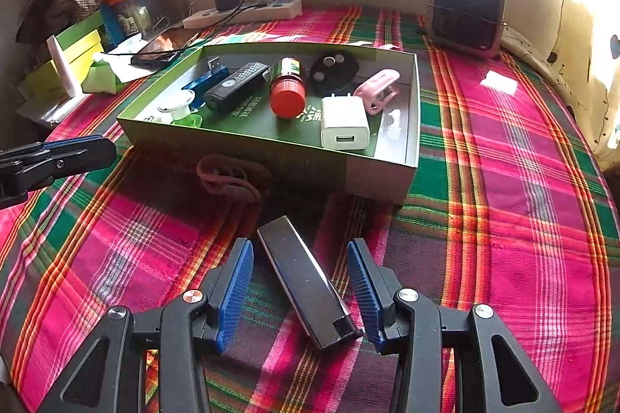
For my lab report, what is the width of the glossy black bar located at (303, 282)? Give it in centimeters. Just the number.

2

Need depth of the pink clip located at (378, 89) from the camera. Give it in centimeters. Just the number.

19

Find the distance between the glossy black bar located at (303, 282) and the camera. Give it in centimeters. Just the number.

12

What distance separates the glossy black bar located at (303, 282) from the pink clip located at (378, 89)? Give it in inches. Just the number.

6

